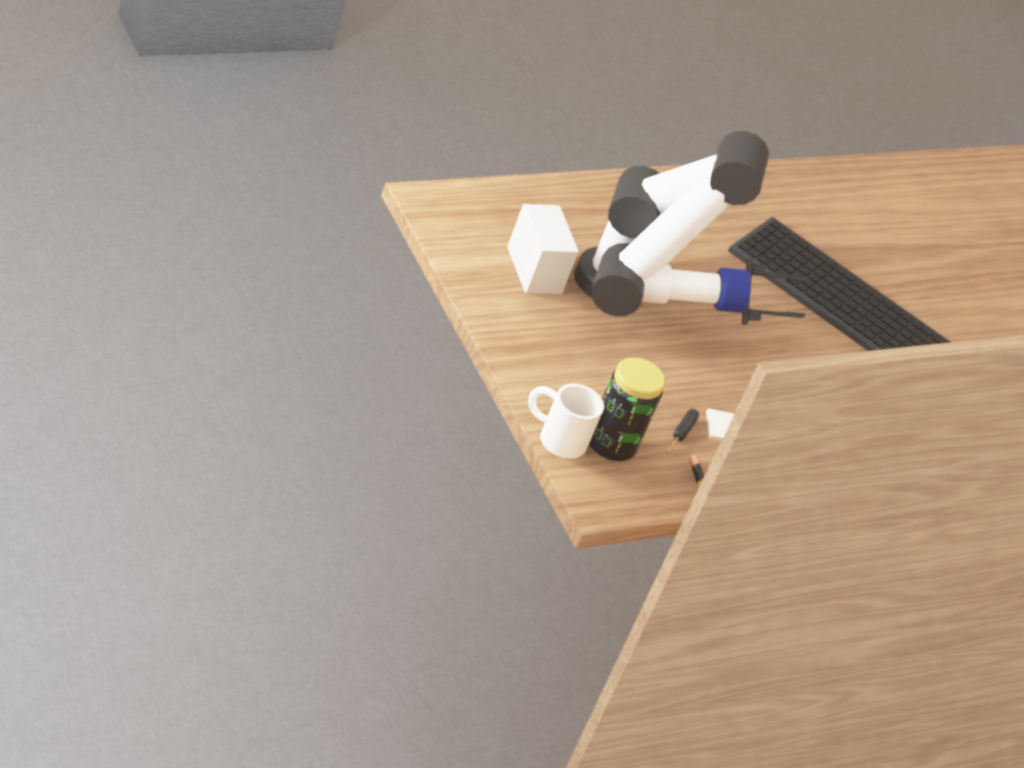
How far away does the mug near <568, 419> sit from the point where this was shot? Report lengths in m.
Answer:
3.70 metres.
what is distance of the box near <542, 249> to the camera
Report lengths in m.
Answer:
3.93 metres.
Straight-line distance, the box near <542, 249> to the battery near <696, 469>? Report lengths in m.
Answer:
0.42 metres.
